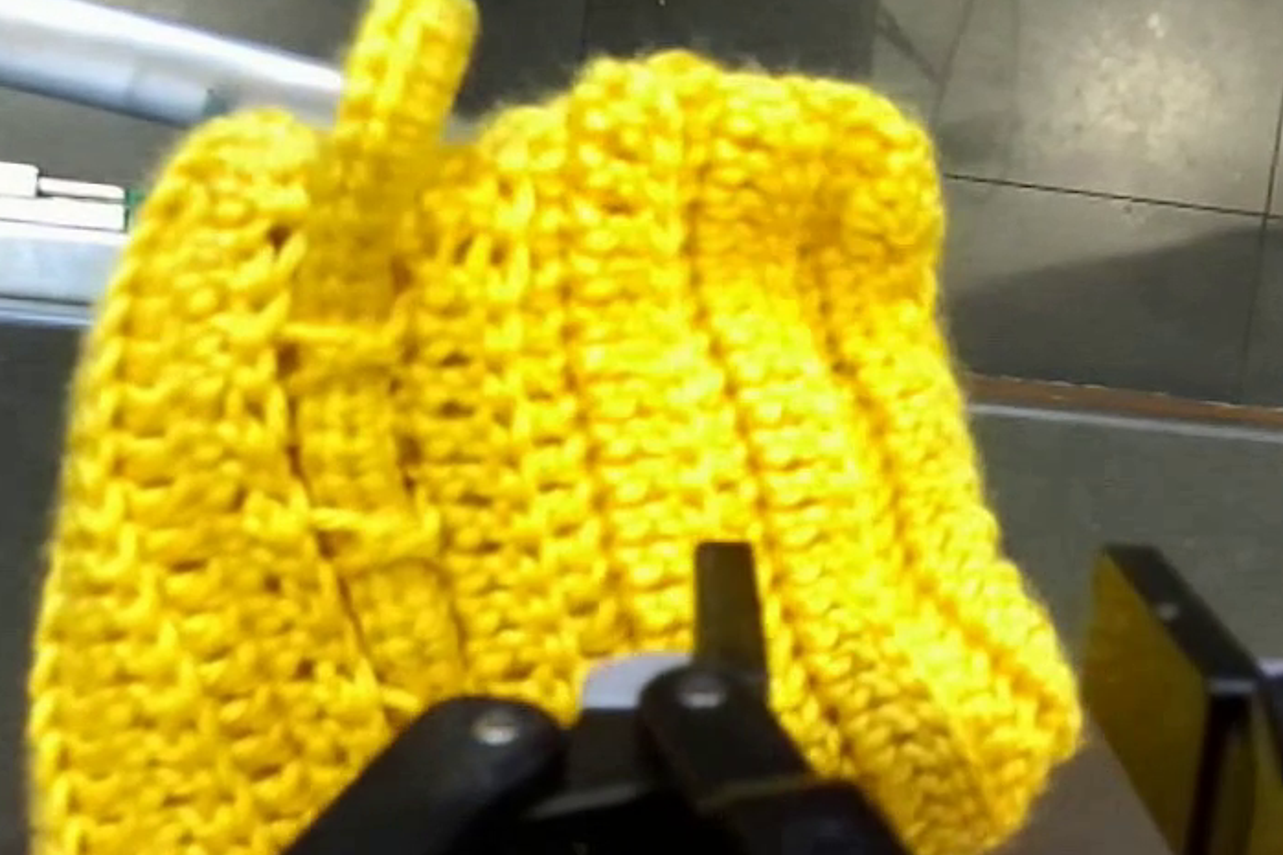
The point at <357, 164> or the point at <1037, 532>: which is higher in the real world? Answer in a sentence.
Of the point at <357, 164> and the point at <1037, 532>, the point at <357, 164> is higher.

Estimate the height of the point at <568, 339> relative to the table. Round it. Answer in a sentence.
Relative to the table, the height of the point at <568, 339> is 0.05 metres.

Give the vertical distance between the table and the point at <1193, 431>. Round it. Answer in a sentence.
Measured up from the table, the point at <1193, 431> is at 0.00 metres.

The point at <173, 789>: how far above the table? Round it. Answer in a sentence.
The point at <173, 789> is 0.06 metres above the table.

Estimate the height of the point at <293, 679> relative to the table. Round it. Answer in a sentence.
Relative to the table, the height of the point at <293, 679> is 0.06 metres.

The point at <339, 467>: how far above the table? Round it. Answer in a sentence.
The point at <339, 467> is 0.05 metres above the table.

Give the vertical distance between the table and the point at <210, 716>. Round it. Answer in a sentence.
The point at <210, 716> is 0.06 metres above the table.

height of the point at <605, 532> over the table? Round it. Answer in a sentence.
The point at <605, 532> is 0.05 metres above the table.

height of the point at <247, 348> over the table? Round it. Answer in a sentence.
Measured up from the table, the point at <247, 348> is at 0.05 metres.

